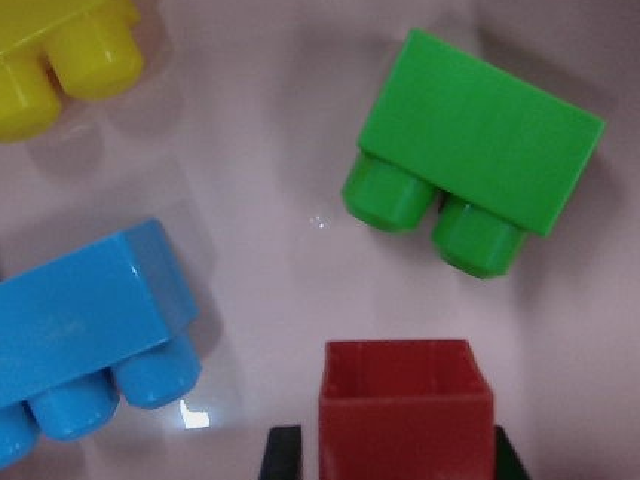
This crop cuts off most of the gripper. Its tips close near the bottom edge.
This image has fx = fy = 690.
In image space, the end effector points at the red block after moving up.
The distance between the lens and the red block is five inches.
